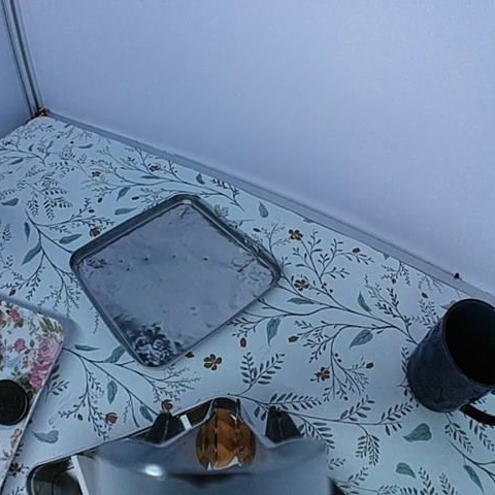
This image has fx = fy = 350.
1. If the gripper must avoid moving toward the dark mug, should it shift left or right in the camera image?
left
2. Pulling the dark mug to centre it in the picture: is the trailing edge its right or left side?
right
